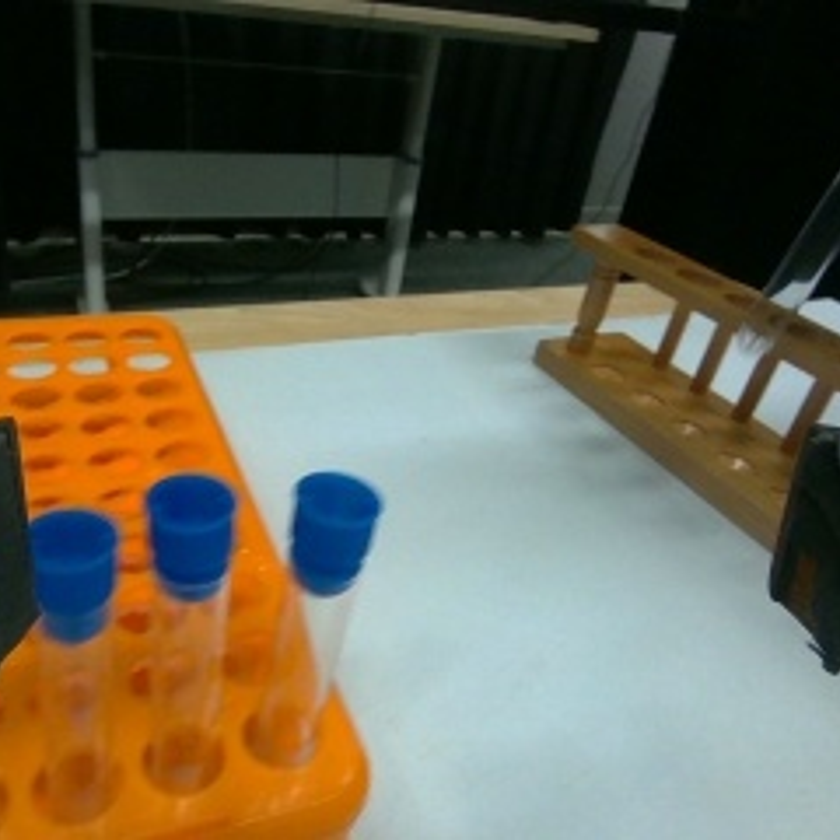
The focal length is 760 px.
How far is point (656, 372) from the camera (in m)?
0.435
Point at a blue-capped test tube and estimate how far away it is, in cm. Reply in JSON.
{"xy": [337, 505], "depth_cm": 14.0}
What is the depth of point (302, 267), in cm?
218.9
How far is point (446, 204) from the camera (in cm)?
250.0
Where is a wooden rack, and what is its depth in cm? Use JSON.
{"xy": [701, 432], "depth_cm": 38.7}
